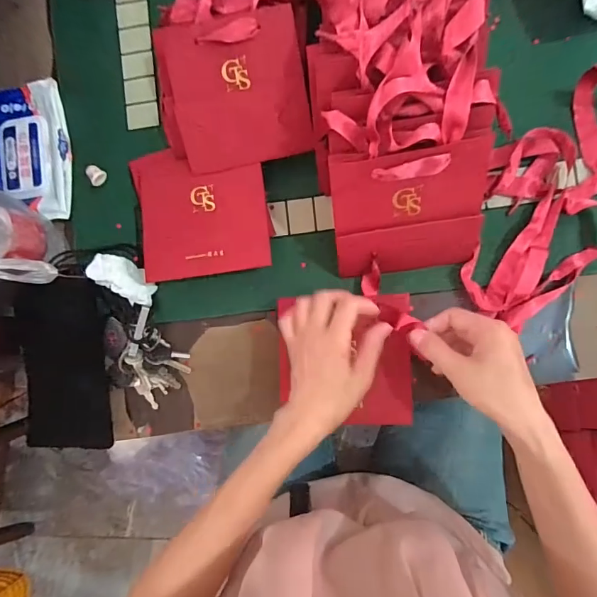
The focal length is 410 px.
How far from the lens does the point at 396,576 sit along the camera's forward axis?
0.988 feet

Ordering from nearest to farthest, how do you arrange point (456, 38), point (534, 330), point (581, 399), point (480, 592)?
point (480, 592), point (456, 38), point (534, 330), point (581, 399)

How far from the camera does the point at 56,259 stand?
18.70 inches

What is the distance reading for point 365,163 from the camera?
1.194 feet

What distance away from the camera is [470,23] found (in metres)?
0.335

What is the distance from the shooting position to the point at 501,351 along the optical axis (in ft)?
1.126

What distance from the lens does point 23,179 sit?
1.584 ft

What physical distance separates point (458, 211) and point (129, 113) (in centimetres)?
39.1

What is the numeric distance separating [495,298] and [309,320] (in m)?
0.204

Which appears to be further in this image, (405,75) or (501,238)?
(501,238)

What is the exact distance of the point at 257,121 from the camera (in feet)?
1.480

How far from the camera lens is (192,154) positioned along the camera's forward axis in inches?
18.08

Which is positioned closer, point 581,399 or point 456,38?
point 456,38

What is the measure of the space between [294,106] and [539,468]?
0.406 meters

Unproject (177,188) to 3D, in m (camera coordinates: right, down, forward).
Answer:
(-0.136, -0.121, 0.466)

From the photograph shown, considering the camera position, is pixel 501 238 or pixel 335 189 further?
pixel 501 238

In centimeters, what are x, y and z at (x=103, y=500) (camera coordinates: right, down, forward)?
(-47.8, 49.6, 95.2)

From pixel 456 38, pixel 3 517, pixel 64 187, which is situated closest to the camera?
pixel 456 38

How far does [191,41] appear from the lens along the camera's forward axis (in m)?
0.446

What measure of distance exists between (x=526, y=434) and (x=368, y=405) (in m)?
0.160

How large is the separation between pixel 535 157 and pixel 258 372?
37.5 cm

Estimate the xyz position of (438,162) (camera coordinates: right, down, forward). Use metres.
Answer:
(0.120, -0.116, 0.367)

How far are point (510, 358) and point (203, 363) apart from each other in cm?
31.4
